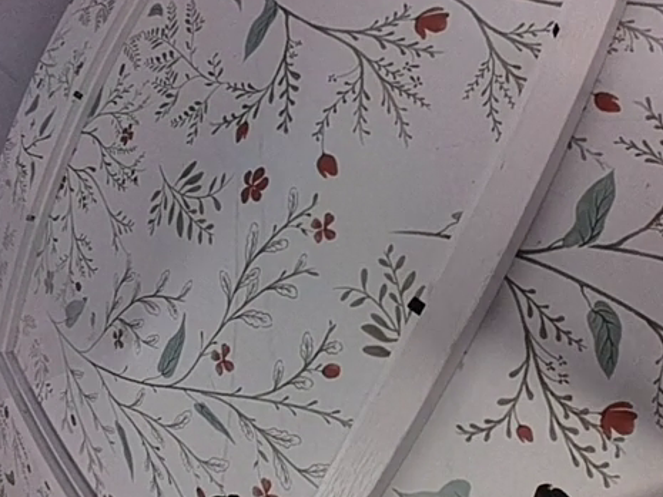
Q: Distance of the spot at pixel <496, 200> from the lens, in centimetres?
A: 15.4 centimetres
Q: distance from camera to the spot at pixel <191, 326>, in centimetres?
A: 22.6 centimetres
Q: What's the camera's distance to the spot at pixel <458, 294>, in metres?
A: 0.155 metres
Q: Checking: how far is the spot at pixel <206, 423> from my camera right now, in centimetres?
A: 21.1 centimetres
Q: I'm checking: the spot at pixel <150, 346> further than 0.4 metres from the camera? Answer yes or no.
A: No
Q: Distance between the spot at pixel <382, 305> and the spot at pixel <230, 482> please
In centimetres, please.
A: 10.9 centimetres
